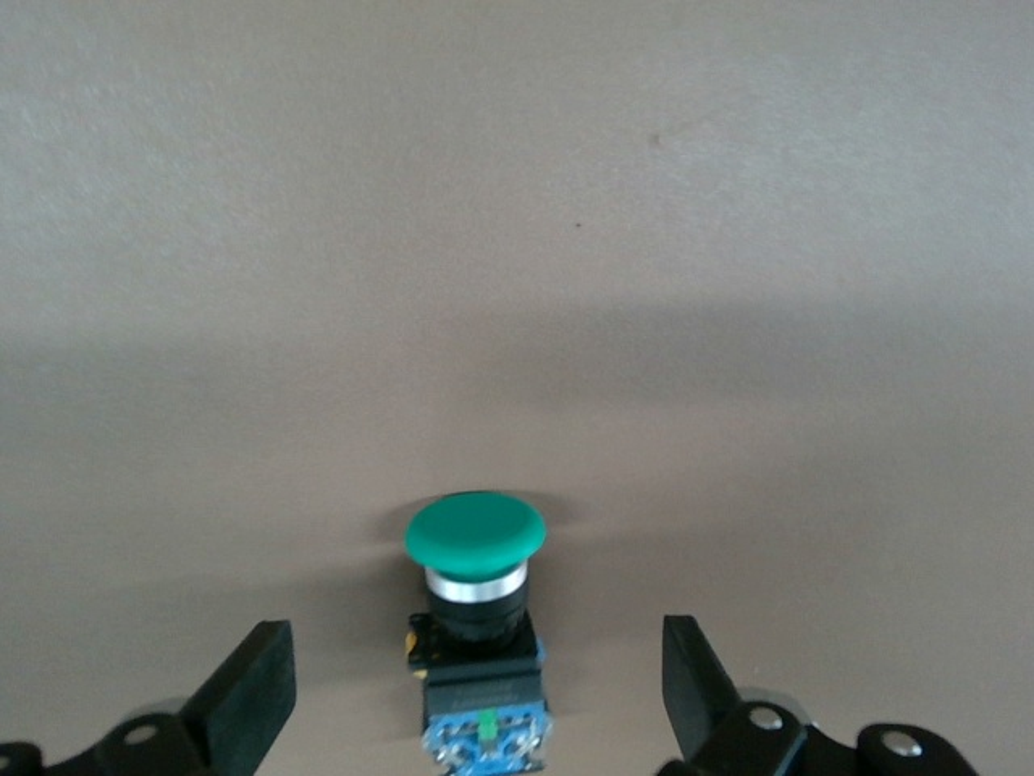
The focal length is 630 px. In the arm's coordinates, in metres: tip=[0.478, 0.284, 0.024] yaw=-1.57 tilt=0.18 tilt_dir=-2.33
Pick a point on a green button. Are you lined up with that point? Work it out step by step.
Green button: pixel (474, 556)
Going straight down, the gripper lands at: (480, 616)
Offset right in the image ≈ -0.001 m
Offset up in the image ≈ 0.019 m
Image right, in the arm's axes = (cos(yaw), sin(yaw)) = (cos(-1.57), sin(-1.57)) = (0.001, -1.000)
Image up, in the arm's axes = (-sin(yaw), cos(yaw)) = (1.000, 0.001)
Move = offset right × image right + offset up × image up = -0.001 × (0.001, -1.000) + 0.019 × (1.000, 0.001) = (0.019, 0.001) m
Target = tip + move = (0.478, 0.284) + (0.019, 0.001) = (0.497, 0.285) m
Length of the move = √(0.019² + 0.001²) = 0.019 m
Lined up (within 0.02 m)? 0.019 < 0.02, so yes
